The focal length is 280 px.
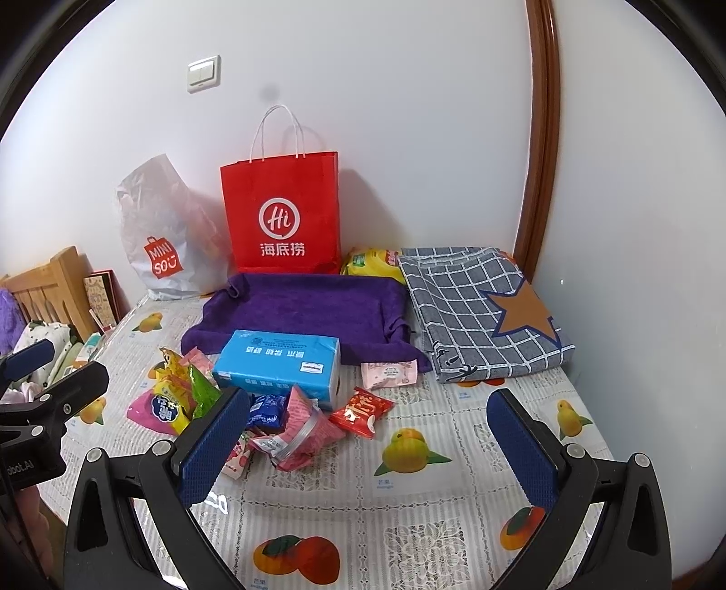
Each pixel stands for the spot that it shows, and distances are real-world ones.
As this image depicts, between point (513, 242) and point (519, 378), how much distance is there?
431 millimetres

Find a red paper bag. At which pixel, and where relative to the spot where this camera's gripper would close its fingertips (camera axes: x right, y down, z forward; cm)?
(282, 213), offset (-16.4, -21.6, 36.2)

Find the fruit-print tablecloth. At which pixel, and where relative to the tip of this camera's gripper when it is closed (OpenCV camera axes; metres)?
(409, 522), offset (0.039, 0.173, 0.085)

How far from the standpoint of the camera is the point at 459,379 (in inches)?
14.14

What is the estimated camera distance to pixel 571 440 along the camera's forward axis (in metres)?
0.27

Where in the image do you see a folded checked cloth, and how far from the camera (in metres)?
(481, 309), 0.486 metres

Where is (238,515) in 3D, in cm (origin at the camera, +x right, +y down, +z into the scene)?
(-13.2, 21.1, 20.5)

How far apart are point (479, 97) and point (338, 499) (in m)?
0.76

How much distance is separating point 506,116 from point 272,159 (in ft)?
1.74

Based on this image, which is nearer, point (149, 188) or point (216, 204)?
point (149, 188)

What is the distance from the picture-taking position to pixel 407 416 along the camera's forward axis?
328 millimetres

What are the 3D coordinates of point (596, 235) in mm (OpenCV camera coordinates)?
(450, -145, 402)

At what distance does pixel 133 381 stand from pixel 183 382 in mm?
151

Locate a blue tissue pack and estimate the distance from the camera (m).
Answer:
(279, 366), 0.316 m

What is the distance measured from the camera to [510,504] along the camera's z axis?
217 mm

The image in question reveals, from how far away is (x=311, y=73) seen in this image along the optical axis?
0.43 metres

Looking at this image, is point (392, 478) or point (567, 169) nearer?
point (392, 478)

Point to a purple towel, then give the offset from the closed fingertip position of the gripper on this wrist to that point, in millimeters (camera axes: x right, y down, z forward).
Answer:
(309, 309), offset (-110, -35, 383)

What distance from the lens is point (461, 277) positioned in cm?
55.4

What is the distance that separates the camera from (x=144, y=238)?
0.43 meters

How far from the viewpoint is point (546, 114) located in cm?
43.5

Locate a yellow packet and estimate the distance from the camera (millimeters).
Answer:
[370,263], 581 millimeters

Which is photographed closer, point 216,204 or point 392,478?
point 392,478
